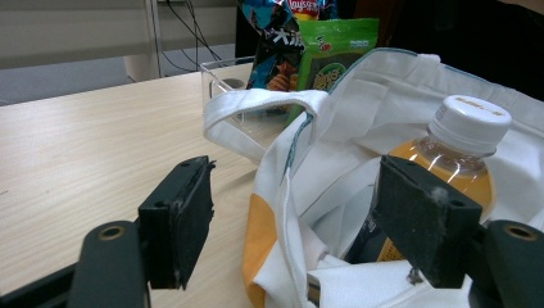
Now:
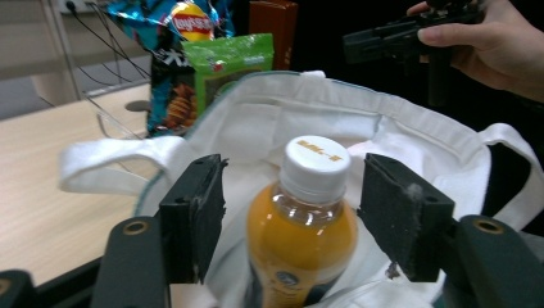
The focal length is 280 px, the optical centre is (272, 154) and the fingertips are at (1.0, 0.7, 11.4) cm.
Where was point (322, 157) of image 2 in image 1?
[484, 111]
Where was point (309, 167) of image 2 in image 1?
[474, 117]
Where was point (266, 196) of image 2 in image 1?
[405, 147]
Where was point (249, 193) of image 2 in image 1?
[340, 169]
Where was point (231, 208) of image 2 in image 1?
[323, 179]
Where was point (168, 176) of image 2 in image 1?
[315, 123]
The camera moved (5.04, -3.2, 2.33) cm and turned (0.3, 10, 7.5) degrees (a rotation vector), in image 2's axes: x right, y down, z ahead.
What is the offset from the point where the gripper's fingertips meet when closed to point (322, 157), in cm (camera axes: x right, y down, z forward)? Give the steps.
Match in image 1: (484, 111)
Lens distortion: small
Without the rotation = (484, 111) rotated by (-0.3, -10, -7.5) degrees = (409, 95)
Parallax in x = 409 − 322 = 87 px
Pixels from centre = 409 − 272 = 137 px
Depth = (focal length × move right − pixels from centre × move ahead) ÷ parallax = (280 × 5.04 − 137 × 2.33) ÷ 87 = (1411.2 − 319.21) ÷ 87 = 1091.99 ÷ 87 = 12.6 cm
Right of the camera = (x − centre x) × depth ÷ focal length = (322 − 272) × 12.6 ÷ 280 = 2.2 cm
Down from the camera = (y − centre y) × depth ÷ focal length = (157 − 154) × 12.6 ÷ 280 = 0.1 cm
Offset = (right, down, depth) − fingertips = (2.2, 0.1, 12.6) − (1.0, 0.7, 11.4) = (1.2, -0.6, 1.2) cm
Would the fingertips close on that exact spot? maybe
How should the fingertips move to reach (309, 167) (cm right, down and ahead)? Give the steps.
Match in image 1: (474, 117)
Lens distortion: small
Without the rotation = (474, 117) rotated by (-0.3, -10, -7.5) degrees = (402, 102)
Parallax in x = 402 − 309 = 93 px
Pixels from centre = 402 − 272 = 130 px
Depth = (focal length × move right − pixels from centre × move ahead) ÷ parallax = (280 × 5.04 − 130 × 2.33) ÷ 93 = (1411.2 − 302.9) ÷ 93 = 1108.3 ÷ 93 = 11.9 cm
Right of the camera = (x − centre x) × depth ÷ focal length = (309 − 272) × 11.9 ÷ 280 = 1.6 cm
Down from the camera = (y − centre y) × depth ÷ focal length = (167 − 154) × 11.9 ÷ 280 = 0.6 cm
Offset = (right, down, depth) − fingertips = (1.6, 0.6, 11.9) − (1.0, 0.7, 11.4) = (0.6, -0.1, 0.5) cm
Would the fingertips close on that exact spot? maybe
